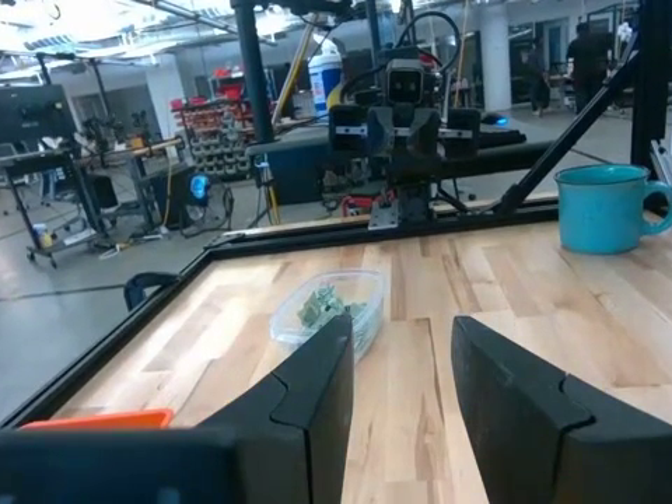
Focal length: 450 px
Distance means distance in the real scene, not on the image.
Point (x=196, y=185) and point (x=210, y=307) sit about 2.98 m from each other.
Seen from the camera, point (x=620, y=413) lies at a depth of 0.06 m.
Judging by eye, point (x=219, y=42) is 3.58 m from the camera.
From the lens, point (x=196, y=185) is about 3.28 m away.
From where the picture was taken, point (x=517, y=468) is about 0.07 m away.
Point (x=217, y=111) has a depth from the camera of 3.32 m.
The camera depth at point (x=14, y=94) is 2.99 m.
